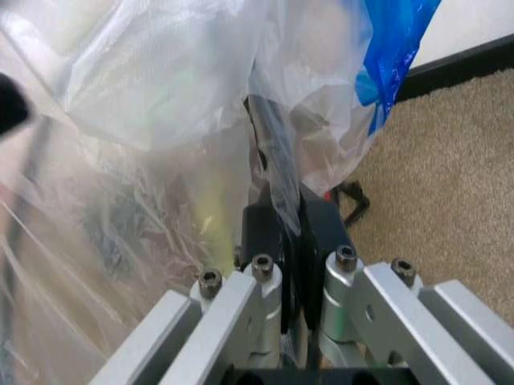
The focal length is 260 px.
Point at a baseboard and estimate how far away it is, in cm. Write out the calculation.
Pixel: (493, 56)
Endpoints: (451, 55), (460, 83)
Apparent size = sqrt((460 - 451)^2 + (83 - 55)^2) = 29 px
True size: about 4.5 cm
Distance from the camera = focal length * true size / apparent size = 260 * 4.5 / 29 = 40.3 cm
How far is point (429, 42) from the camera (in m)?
0.386
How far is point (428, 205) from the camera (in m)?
0.388
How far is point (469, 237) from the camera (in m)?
0.352
